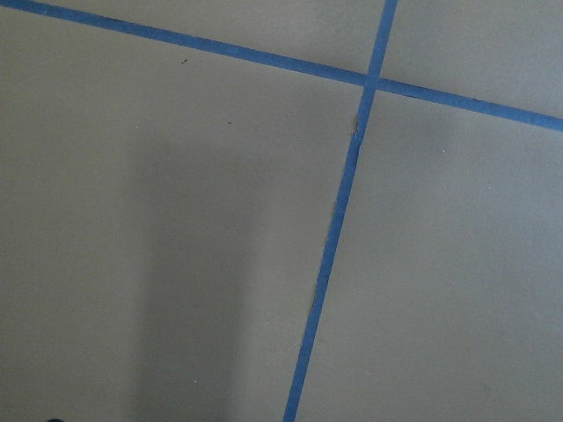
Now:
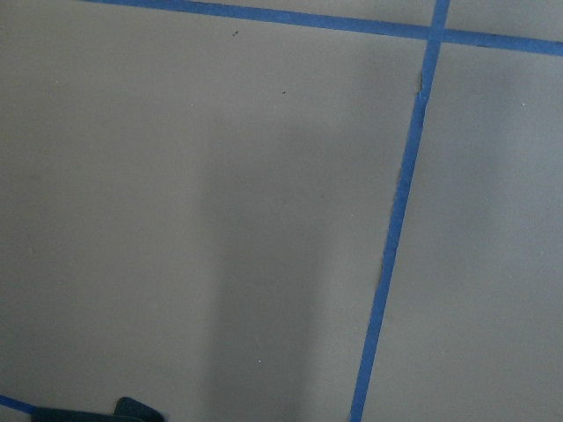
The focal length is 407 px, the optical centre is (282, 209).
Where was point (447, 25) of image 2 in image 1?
[381, 75]
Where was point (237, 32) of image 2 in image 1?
[185, 60]
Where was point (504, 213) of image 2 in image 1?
[424, 247]
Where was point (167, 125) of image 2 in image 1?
[110, 145]
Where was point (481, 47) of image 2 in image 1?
[410, 97]
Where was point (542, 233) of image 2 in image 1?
[454, 266]
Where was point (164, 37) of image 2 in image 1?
[111, 57]
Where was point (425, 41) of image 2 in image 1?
[361, 87]
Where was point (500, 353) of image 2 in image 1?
[415, 373]
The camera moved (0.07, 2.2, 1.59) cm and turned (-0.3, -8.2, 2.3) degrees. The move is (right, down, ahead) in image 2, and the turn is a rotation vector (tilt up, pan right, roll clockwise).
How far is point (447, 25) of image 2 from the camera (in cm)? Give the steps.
Same point in image 1: (381, 75)
Lens distortion: small
Without the rotation = (381, 75) rotated by (0.3, 8.2, -2.3) degrees = (440, 61)
Parallax in y = 61 − 25 = 36 px
Pixels from centre = 61 − 209 = -148 px
Depth = (focal length × move down − pixels from centre × move ahead) ÷ parallax = (407 × 2.2 − (-148) × 1.59) ÷ 36 = (895.4 − (-235.32)) ÷ 36 = 1130.72 ÷ 36 = 31.4 cm
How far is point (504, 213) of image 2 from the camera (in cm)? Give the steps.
Same point in image 1: (424, 247)
Lens distortion: small
Without the rotation = (424, 247) rotated by (0.3, 8.2, -2.3) degrees = (495, 240)
Parallax in y = 240 − 213 = 27 px
Pixels from centre = 240 − 209 = 31 px
Depth = (focal length × move down − pixels from centre × move ahead) ÷ parallax = (407 × 2.2 − 31 × 1.59) ÷ 27 = (895.4 − 49.29) ÷ 27 = 846.11 ÷ 27 = 31.3 cm
